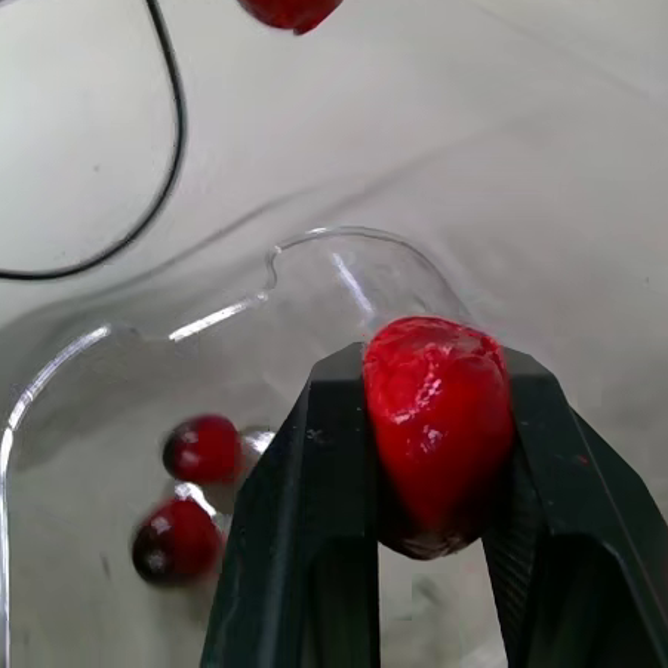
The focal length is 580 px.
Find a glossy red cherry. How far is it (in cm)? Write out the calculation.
Position in the image: (178, 542)
Opposite edges: (154, 512), (194, 578)
Size in the image = √((194 − 154)² + (578 − 512)²) = 77 px
Physical size ≈ 2.7 cm
Distance = focal length × physical size ÷ size in the image = 580 × 2.7 ÷ 77 = 20.3 cm
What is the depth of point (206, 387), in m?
0.261
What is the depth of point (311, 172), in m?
0.335
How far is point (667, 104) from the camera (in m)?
0.303
